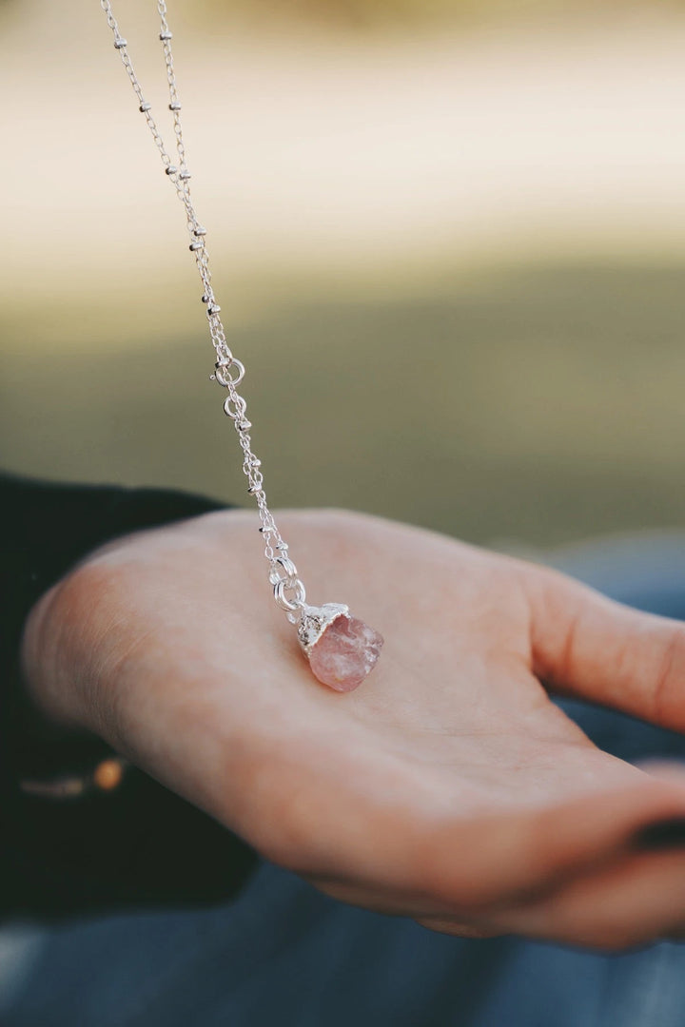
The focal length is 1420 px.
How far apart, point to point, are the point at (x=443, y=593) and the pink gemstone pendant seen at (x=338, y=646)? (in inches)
1.7
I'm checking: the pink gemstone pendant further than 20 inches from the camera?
No
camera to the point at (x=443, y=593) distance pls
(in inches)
10.5
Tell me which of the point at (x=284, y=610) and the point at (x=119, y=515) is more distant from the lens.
point at (x=119, y=515)
